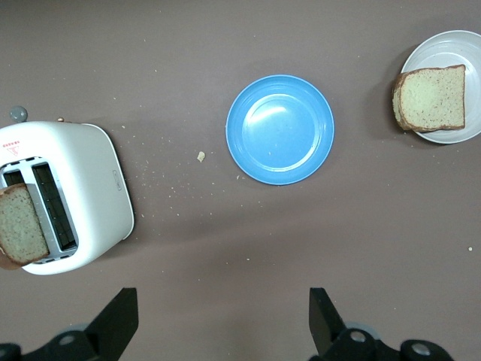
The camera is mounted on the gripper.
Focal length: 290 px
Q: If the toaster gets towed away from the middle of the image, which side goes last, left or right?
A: Right.
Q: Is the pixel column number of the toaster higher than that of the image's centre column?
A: No.
